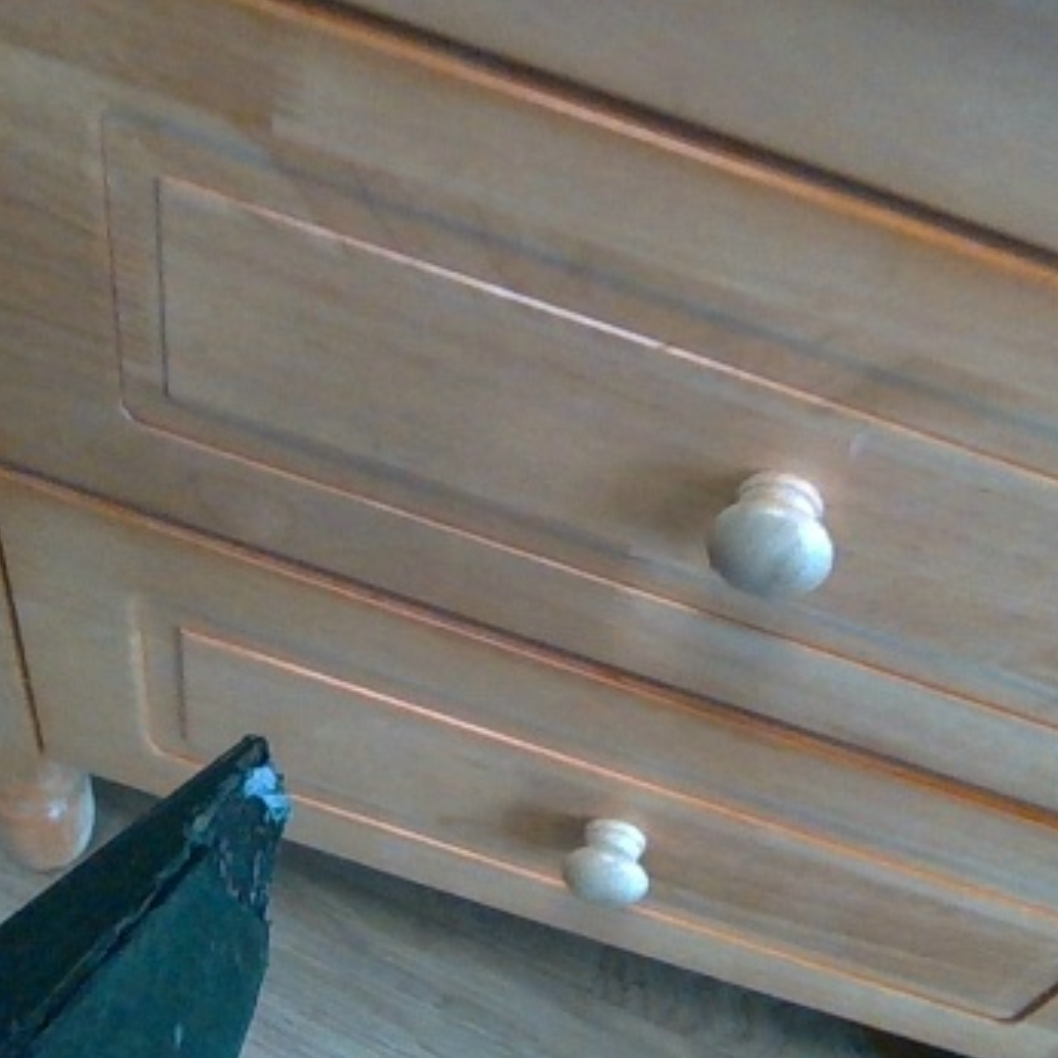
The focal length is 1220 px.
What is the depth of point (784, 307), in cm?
21.8
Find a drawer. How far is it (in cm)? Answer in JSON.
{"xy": [454, 756], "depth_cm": 34.9}
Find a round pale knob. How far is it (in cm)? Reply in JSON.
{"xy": [772, 548], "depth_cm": 23.8}
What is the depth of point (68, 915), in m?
0.075
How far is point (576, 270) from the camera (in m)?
0.222
